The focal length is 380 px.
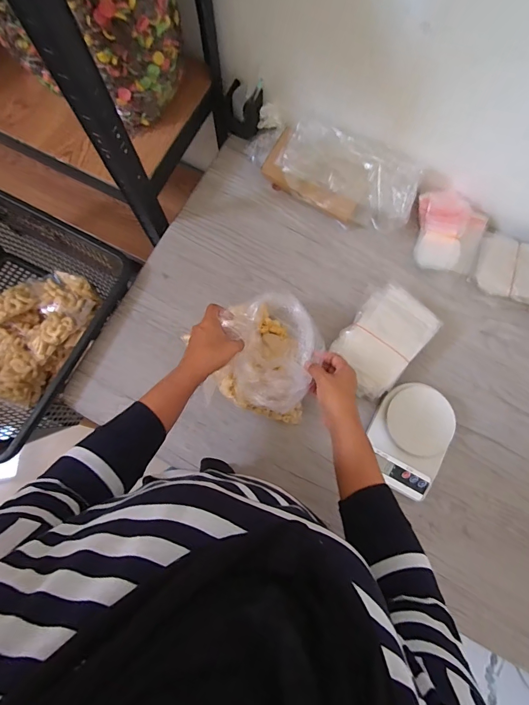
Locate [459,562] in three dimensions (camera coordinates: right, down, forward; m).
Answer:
(0.328, 0.353, 0.644)

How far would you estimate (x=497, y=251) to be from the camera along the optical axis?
0.715 m

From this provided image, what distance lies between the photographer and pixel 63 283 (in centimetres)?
92.9

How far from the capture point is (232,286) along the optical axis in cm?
73.4

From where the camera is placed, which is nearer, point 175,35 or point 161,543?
point 161,543

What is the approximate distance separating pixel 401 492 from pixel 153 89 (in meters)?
0.794

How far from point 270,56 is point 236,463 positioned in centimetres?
71.0

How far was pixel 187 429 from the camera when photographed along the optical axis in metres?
0.689

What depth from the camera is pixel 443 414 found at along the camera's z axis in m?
0.642

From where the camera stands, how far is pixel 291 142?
0.697m

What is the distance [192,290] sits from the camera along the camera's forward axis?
0.734m

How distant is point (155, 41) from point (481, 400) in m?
0.790

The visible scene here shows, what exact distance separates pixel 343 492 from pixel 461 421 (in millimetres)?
317

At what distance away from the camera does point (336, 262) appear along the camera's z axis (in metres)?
0.740

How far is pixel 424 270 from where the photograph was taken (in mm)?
722

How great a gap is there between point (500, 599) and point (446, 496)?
179 millimetres

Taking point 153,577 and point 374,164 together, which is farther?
point 374,164

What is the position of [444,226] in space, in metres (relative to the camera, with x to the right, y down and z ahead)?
(0.324, -0.227, 0.691)

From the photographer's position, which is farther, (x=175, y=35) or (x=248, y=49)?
(x=248, y=49)

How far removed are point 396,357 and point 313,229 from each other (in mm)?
311

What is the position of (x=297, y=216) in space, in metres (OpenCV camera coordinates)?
(0.066, -0.273, 0.770)

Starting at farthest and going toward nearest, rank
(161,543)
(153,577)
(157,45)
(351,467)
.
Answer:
(157,45) → (351,467) → (161,543) → (153,577)

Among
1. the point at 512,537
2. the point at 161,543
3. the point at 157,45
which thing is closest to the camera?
the point at 161,543
